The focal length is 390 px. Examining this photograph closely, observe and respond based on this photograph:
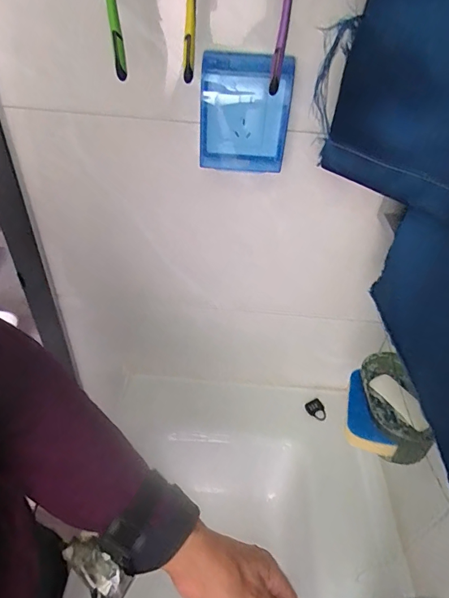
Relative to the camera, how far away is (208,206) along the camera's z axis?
21.93 inches

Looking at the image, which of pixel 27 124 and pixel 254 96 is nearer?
pixel 254 96

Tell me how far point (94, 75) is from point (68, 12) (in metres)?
0.064

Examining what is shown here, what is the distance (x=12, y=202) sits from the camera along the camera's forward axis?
579mm

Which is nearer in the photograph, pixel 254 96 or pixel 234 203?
pixel 254 96

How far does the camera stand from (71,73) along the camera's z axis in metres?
0.469

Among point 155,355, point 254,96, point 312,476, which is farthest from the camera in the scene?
point 155,355

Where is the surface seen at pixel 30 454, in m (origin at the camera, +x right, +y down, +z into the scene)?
(-0.169, 0.135, 0.343)

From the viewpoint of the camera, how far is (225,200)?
0.551 meters

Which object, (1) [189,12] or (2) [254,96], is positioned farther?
(2) [254,96]

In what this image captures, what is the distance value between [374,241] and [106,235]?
1.310ft

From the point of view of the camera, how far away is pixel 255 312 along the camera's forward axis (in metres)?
0.690

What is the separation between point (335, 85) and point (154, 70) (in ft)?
0.664

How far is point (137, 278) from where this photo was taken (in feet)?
2.169

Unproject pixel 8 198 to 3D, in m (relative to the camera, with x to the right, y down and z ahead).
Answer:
(-0.315, -0.147, 0.574)

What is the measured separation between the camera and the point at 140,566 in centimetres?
37.3

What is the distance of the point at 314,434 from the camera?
2.418ft

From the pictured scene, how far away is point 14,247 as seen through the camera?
2.052ft

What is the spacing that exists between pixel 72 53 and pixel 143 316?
407 millimetres

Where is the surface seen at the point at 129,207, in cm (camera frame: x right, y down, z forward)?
(-13.8, -13.2, 57.0)

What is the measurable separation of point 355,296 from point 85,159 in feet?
1.493

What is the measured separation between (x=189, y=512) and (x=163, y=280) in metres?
0.369

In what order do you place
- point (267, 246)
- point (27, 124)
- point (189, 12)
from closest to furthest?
point (189, 12) → point (27, 124) → point (267, 246)
